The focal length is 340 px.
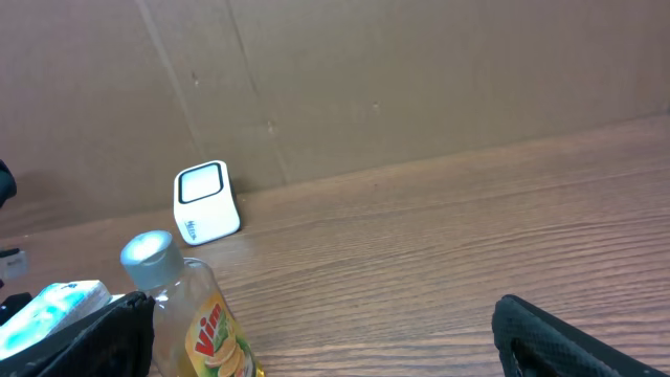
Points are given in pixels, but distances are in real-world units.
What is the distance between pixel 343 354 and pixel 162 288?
16.6 cm

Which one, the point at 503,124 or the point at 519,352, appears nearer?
the point at 519,352

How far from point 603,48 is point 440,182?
323mm

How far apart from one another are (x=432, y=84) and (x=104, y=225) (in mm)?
694

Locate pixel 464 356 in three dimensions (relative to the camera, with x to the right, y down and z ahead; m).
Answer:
(0.105, 0.134, 0.267)

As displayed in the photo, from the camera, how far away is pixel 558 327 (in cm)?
7.2

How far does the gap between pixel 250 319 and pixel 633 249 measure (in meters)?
0.384

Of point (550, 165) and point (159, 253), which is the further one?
point (550, 165)

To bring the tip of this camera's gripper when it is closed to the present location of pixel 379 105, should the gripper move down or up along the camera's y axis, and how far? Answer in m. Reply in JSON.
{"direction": "up", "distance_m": 0.174}

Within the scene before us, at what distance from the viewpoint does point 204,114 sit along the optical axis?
611mm

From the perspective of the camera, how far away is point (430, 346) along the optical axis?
0.926 ft

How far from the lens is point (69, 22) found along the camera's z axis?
21.89 inches

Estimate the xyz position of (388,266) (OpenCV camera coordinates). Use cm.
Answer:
(6.4, 8.9, 38.2)

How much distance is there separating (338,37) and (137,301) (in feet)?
1.725

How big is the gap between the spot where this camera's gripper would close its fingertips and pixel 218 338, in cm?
17.0

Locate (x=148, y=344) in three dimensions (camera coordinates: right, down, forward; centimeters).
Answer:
(-5.1, 4.3, 9.2)

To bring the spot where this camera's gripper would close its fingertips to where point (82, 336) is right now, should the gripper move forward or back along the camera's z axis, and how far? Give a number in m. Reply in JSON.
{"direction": "back", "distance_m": 0.026}

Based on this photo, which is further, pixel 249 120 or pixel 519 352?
pixel 249 120

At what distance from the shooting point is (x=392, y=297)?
13.35 inches

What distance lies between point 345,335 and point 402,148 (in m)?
0.381

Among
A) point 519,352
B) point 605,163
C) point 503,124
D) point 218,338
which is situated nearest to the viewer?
point 519,352

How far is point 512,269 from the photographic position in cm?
33.4

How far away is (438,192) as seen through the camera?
0.500 m

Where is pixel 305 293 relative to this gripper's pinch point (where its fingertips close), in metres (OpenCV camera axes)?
(-0.029, 0.083, 0.280)

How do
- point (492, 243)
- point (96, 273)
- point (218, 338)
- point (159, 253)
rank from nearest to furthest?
point (159, 253), point (218, 338), point (492, 243), point (96, 273)

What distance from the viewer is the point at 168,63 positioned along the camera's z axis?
574mm

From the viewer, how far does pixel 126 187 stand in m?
0.695
